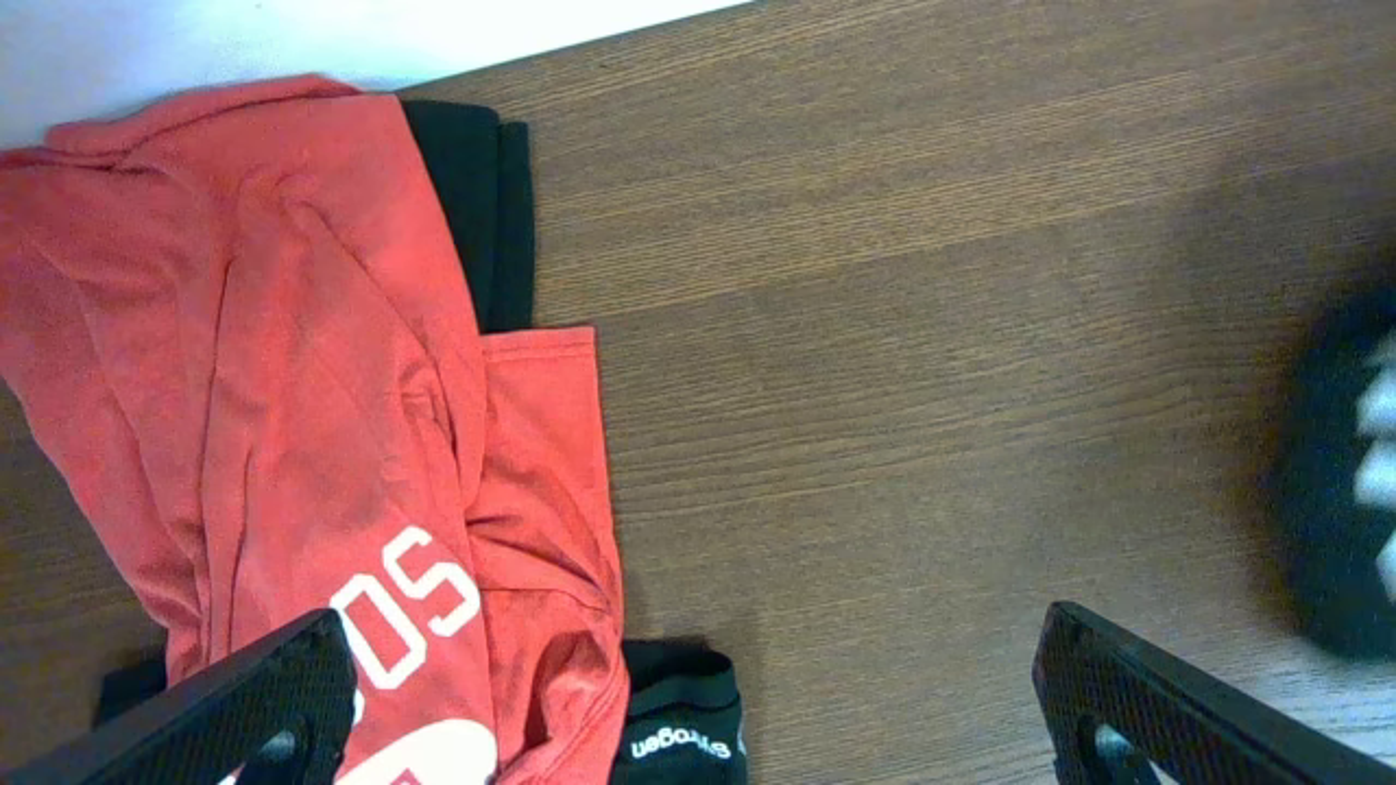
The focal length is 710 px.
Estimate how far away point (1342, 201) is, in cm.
32.7
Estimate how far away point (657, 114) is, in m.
0.367
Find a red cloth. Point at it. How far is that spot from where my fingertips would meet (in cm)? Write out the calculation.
Where the fingertips would meet: pixel (692, 644), depth ≈ 9.5 cm
Red cloth: pixel (321, 454), depth ≈ 33.5 cm
Ahead = object depth - fingertip depth = 33.5 - 9.5 = 24.0 cm
Right of the fingertips ≈ -17.9 cm
Down from the fingertips ≈ -0.5 cm
Distance = √(ahead² + right² + down²) = √(24.0² + (-17.9)² + (-0.5)²) = 29.9 cm
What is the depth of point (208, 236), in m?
0.362
